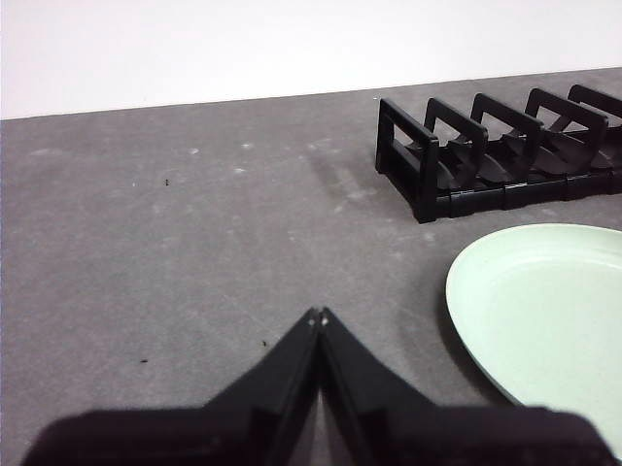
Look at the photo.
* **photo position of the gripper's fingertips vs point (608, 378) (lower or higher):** higher
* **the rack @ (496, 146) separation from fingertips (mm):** 420
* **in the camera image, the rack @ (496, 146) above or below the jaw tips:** above
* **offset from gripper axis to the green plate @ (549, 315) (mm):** 147 right; 76 down
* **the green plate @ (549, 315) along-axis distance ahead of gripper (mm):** 131
